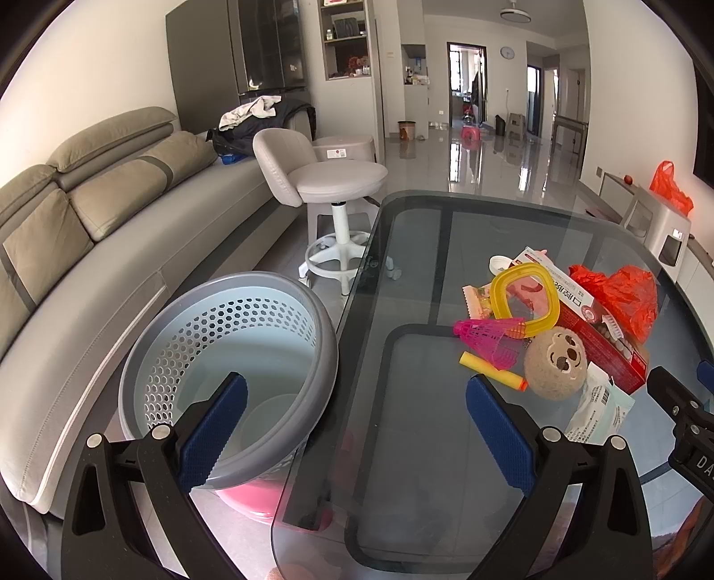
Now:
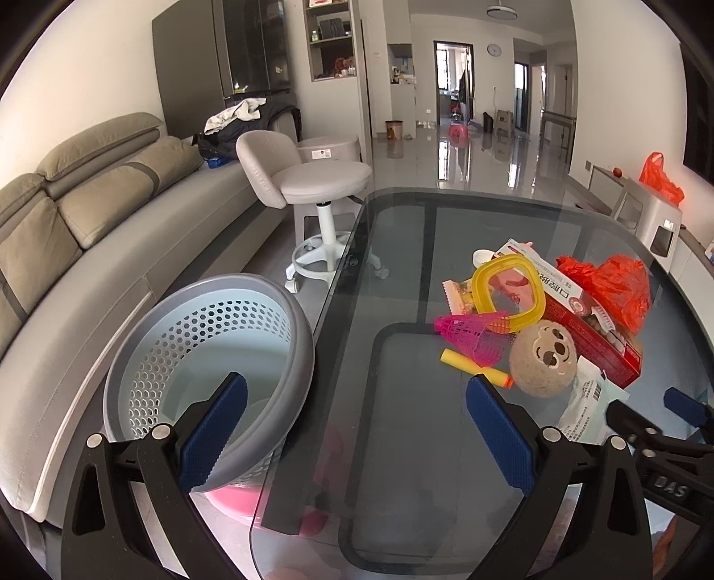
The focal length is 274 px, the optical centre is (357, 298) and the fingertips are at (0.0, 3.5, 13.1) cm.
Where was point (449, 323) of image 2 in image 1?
[468, 327]
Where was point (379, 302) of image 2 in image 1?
[390, 302]
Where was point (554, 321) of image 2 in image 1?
[567, 328]
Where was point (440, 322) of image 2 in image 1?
[460, 326]
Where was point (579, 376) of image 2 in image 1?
[589, 381]
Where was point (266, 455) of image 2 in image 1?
[289, 452]
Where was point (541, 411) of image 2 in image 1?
[552, 413]
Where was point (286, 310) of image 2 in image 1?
[310, 309]
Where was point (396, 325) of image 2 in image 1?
[408, 326]
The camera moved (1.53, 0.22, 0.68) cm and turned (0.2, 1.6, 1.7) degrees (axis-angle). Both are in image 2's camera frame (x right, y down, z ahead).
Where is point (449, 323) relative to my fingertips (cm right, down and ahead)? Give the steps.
In image 1: (468, 327)
Lens distortion: too large to triangulate
Depth ≈ 24.0 cm
Right of the camera ≈ 8.4 cm
Down from the camera ≈ 2.3 cm
From the fingertips = (right, down, depth) - fingertips = (8.4, 2.3, 24.0) - (0.0, 3.5, 13.1) = (8.4, -1.2, 10.9) cm
Between the fingers? no
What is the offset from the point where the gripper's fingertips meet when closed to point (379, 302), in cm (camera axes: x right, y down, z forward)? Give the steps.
In image 1: (390, 302)
Lens distortion: small
Corrected for the turn = (390, 302) rotated by (-0.2, -1.6, -1.7) degrees = (382, 302)
Shift in x = 382 - 379 = 3 px, too small to triangulate
Depth ≈ 31.5 cm
Right of the camera = (x - centre x) · depth / focal length = (379 - 357) · 31.5 / 274 = 2.5 cm
Down from the camera = (y - centre y) · depth / focal length = (302 - 298) · 31.5 / 274 = 0.5 cm
From the fingertips = (right, down, depth) - fingertips = (2.5, 0.5, 31.5) - (0.0, 3.5, 13.1) = (2.5, -3.0, 18.4) cm
Between the fingers? no
